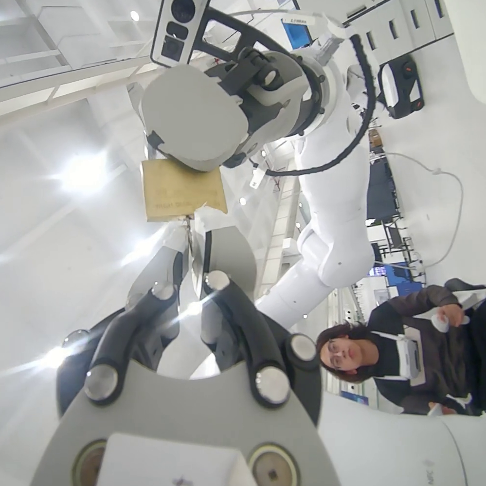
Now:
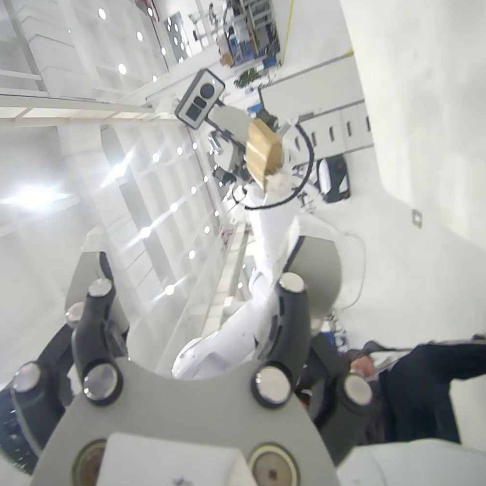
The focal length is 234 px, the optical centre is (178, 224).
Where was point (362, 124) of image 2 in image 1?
[431, 10]
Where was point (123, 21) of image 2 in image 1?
out of view
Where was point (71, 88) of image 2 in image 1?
[90, 53]
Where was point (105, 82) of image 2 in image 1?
[122, 35]
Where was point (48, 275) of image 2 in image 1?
[110, 243]
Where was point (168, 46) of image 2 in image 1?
out of view
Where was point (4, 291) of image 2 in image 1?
[76, 262]
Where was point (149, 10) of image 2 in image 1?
out of view
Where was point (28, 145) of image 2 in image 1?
[64, 125]
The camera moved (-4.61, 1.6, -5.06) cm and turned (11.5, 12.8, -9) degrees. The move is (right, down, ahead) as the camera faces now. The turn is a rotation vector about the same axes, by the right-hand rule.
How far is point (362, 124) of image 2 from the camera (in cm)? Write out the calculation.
In image 1: (431, 10)
Lens distortion: too large to triangulate
Depth by eye ~ 179.3 cm
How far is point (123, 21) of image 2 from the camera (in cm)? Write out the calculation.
In image 1: out of view, so can't triangulate
Depth by eye ~ 487.8 cm
